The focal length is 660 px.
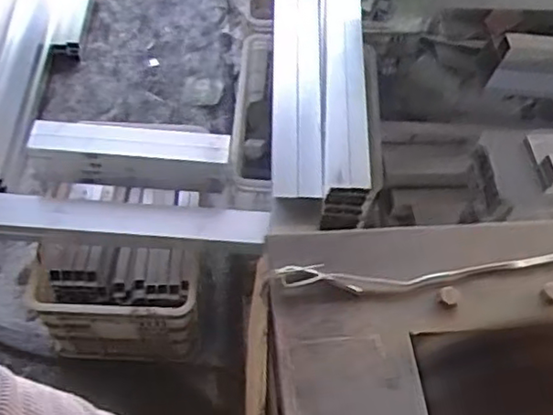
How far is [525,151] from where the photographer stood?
1318 millimetres

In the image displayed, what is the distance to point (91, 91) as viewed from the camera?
1.958 metres

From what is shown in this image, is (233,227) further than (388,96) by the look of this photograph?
No

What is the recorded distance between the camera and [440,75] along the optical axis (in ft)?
6.674

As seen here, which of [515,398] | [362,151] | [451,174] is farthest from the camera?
[451,174]

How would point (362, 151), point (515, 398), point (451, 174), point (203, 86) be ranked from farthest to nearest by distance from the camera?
point (203, 86) → point (451, 174) → point (362, 151) → point (515, 398)

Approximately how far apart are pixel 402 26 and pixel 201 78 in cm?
67.3

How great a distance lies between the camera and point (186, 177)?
1.425 metres

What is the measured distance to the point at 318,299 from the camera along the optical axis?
79.2cm

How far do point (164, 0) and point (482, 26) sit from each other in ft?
3.356

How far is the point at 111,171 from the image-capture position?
1.422 meters

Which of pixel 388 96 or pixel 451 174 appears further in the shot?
pixel 388 96

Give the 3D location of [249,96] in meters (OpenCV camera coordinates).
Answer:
(-0.076, -0.307, 1.823)

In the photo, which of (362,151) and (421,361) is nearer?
(421,361)

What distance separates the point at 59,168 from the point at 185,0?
942 millimetres

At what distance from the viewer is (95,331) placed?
4.470 ft

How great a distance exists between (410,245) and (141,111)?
124.2cm

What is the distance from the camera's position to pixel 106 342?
139.6 centimetres

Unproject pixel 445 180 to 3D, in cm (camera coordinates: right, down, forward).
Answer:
(42.5, -6.8, 166.3)

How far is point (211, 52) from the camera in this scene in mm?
2037

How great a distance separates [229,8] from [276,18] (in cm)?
36.5

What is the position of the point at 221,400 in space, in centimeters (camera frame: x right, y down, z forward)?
(-12.4, 43.8, 147.7)

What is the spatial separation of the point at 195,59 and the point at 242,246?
847 mm
